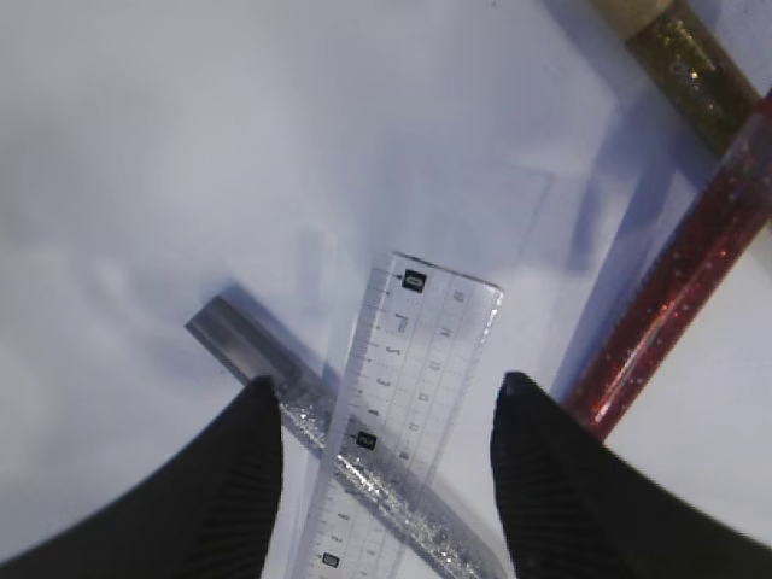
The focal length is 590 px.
For the fingertips to be even with the ruler, the arm must advance 4.4 cm.
To line up with the ruler, the gripper must shift right.
